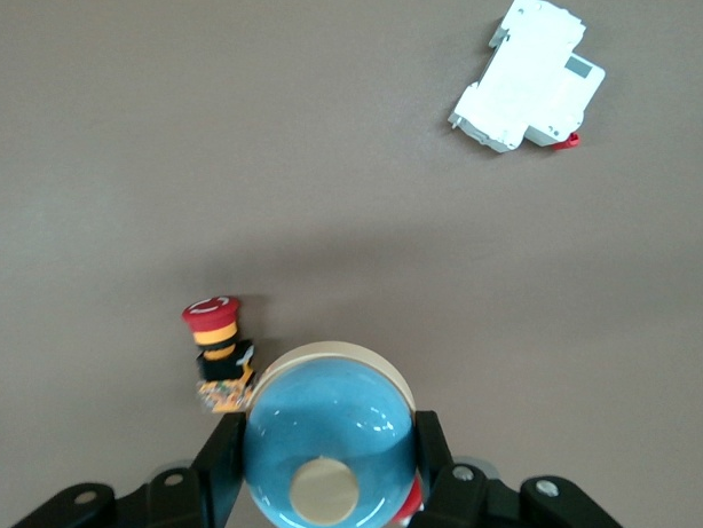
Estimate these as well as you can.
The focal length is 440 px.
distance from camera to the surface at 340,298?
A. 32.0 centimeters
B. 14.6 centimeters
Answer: A. 32.0 centimeters
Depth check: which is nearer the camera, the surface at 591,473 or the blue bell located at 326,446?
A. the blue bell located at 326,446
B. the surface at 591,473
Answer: A. the blue bell located at 326,446
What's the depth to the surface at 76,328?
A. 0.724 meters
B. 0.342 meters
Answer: B. 0.342 meters
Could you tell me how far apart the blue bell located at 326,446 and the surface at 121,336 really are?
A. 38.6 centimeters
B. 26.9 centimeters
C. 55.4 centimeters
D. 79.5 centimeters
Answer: B. 26.9 centimeters
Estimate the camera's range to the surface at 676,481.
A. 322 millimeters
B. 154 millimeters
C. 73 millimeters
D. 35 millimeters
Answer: A. 322 millimeters
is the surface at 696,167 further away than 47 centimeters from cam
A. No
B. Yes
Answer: A. No
